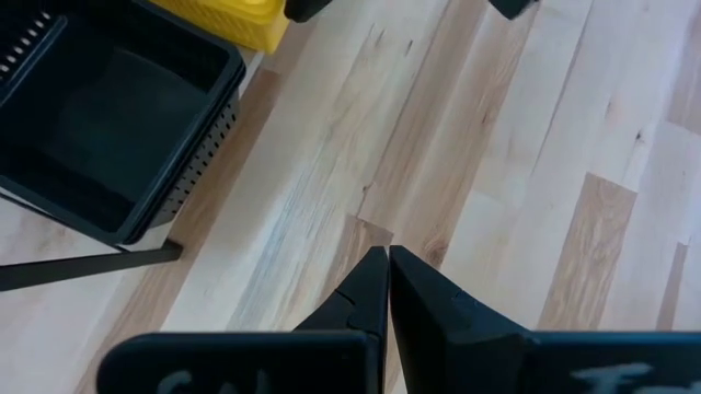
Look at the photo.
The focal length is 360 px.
Q: Which one is more in the foreground, the black basket at pixel [98, 120] or the surface at [645, 203]?
A: black basket at pixel [98, 120]
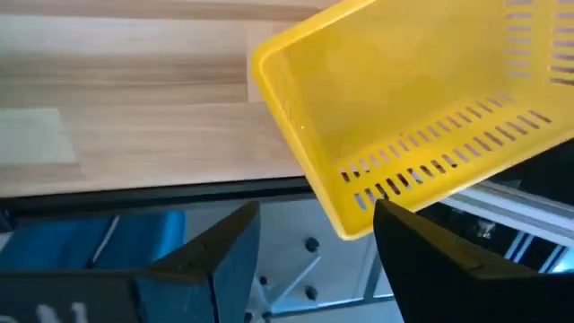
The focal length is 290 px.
Q: Which one is more in the foreground, the yellow basket at pixel [413, 117] or the surface at [29, 43]?
A: surface at [29, 43]
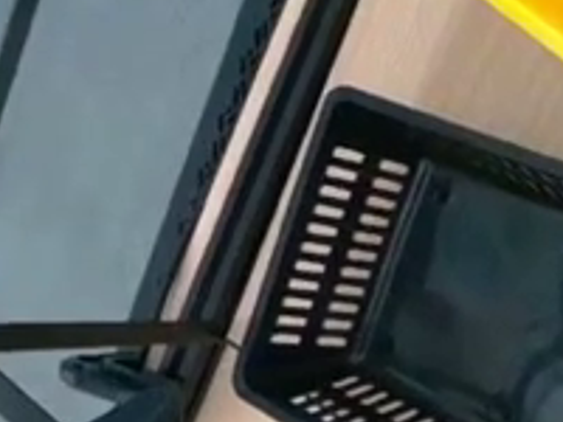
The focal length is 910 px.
Q: Which one is more in the foreground, the surface at [249, 389] or the surface at [491, 142]?
A: surface at [491, 142]
